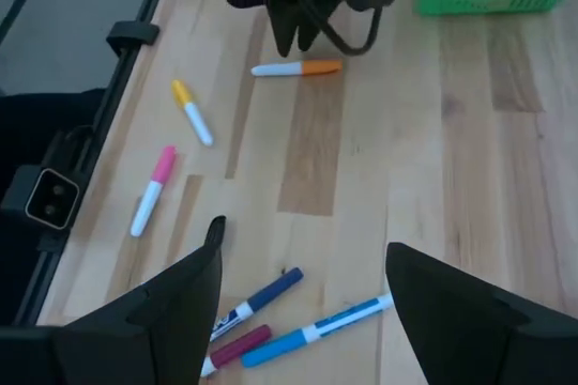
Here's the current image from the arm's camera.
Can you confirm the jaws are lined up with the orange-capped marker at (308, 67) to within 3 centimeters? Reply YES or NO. NO
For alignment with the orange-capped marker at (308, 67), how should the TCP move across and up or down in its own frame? right 2.7 centimeters and up 5.2 centimeters
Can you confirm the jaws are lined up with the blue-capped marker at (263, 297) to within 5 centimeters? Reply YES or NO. NO
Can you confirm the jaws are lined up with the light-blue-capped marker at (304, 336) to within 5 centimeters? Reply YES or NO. NO
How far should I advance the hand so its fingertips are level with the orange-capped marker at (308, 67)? 26.5 centimeters
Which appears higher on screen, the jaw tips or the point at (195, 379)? the jaw tips
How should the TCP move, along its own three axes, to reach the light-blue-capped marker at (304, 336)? right 1.3 centimeters, down 12.4 centimeters and forward 9.6 centimeters
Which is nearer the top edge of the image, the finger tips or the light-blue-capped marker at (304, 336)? the finger tips
